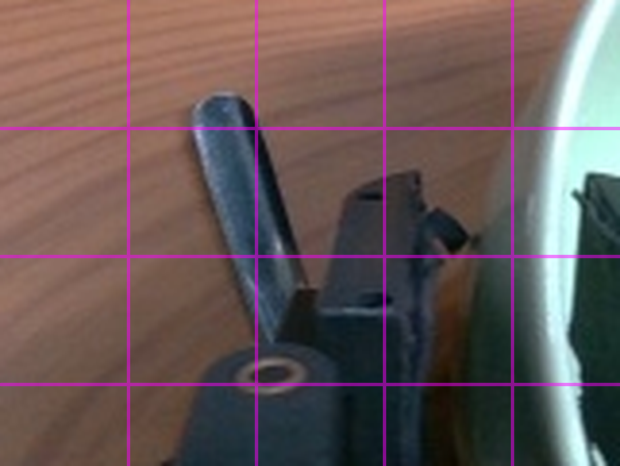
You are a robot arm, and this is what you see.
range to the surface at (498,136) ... 0.14 meters
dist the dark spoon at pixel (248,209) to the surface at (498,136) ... 0.05 meters
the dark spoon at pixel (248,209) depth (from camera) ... 0.13 meters
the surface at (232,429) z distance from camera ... 0.06 meters
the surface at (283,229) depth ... 0.13 meters
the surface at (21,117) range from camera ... 0.13 meters
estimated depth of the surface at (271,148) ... 0.13 meters
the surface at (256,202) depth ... 0.13 meters
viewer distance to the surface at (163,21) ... 0.14 meters
